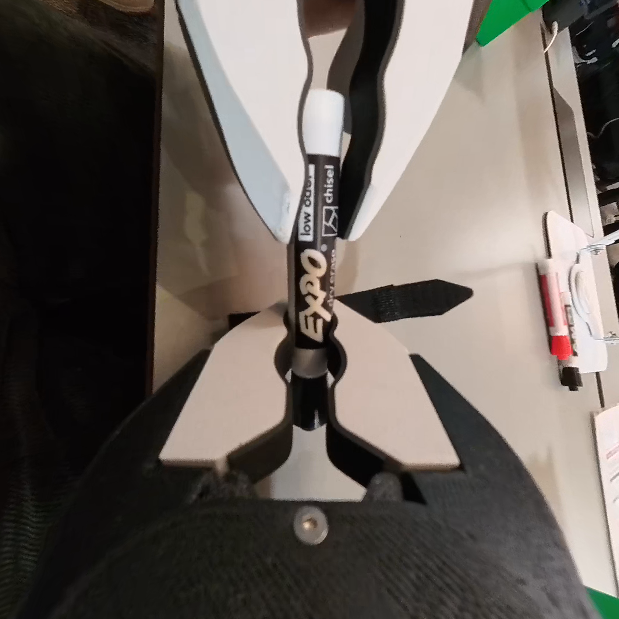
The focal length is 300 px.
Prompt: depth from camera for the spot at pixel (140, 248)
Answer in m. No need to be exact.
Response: 0.22 m

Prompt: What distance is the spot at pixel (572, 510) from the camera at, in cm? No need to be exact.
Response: 32 cm

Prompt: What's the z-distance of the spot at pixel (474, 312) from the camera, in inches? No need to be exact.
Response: 11 in

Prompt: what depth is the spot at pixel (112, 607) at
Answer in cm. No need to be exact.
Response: 4 cm

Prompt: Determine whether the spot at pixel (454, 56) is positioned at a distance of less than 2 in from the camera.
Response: no

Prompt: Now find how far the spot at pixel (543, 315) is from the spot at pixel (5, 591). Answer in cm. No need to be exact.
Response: 50 cm

